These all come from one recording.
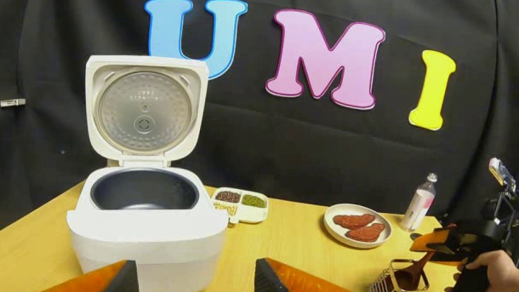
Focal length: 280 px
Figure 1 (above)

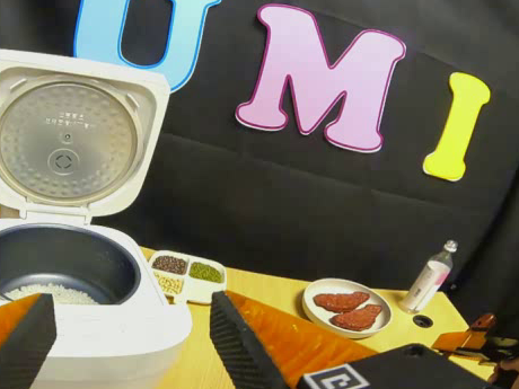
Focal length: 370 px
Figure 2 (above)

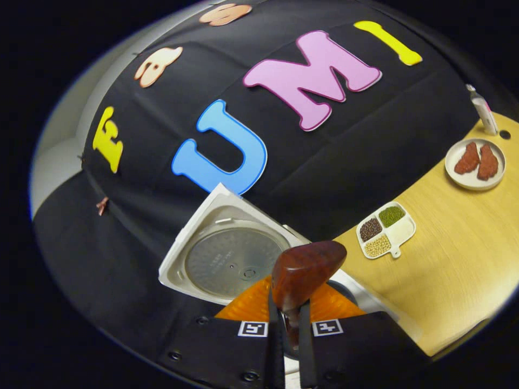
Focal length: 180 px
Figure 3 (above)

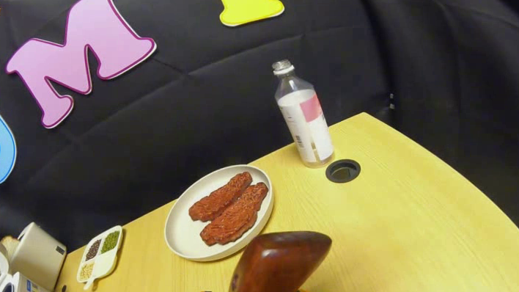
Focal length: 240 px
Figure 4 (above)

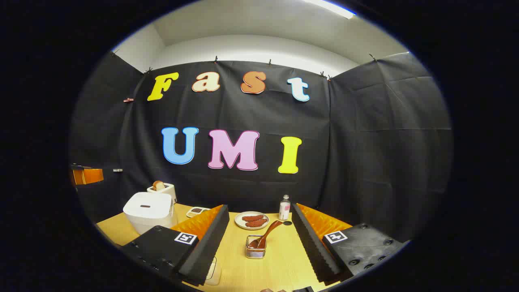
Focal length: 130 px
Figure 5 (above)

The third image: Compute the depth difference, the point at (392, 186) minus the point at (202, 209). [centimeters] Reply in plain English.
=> Something like 23.2 cm.
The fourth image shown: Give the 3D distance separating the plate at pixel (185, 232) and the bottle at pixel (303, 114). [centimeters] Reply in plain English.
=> About 27.5 cm apart.
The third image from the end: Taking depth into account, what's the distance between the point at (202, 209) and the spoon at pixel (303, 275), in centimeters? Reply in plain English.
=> My estimate is 18.9 cm.
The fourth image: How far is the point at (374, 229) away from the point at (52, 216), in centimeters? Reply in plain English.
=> It's about 81.0 cm.
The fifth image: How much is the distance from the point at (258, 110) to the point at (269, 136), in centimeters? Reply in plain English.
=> Roughly 24.2 cm in a straight line.
